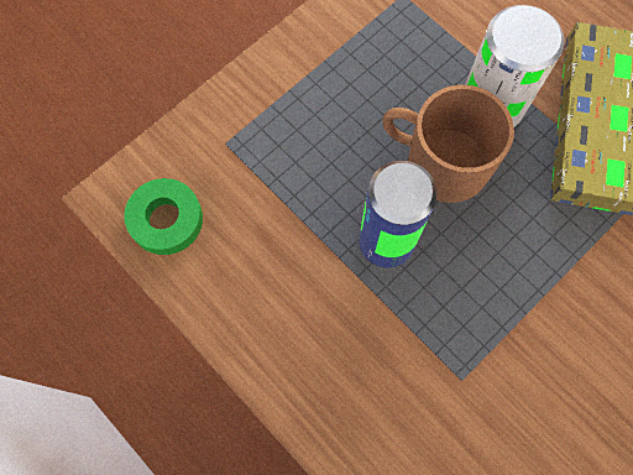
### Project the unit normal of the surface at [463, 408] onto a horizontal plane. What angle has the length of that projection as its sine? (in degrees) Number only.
0

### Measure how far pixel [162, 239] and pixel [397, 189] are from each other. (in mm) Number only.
237

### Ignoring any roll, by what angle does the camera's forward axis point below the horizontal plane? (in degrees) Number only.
72

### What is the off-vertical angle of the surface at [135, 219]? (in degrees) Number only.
90

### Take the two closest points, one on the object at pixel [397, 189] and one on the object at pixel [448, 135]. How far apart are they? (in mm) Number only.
34

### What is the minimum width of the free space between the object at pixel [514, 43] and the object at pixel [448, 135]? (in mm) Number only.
5

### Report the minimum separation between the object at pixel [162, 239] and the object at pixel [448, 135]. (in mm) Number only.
190

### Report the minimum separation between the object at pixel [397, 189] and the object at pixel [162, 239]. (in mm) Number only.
152

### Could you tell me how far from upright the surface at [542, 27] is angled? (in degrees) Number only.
90

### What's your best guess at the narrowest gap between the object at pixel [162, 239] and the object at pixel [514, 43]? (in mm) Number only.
278

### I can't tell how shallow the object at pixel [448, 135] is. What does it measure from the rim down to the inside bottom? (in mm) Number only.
77

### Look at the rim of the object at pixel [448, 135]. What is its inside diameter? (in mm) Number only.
77

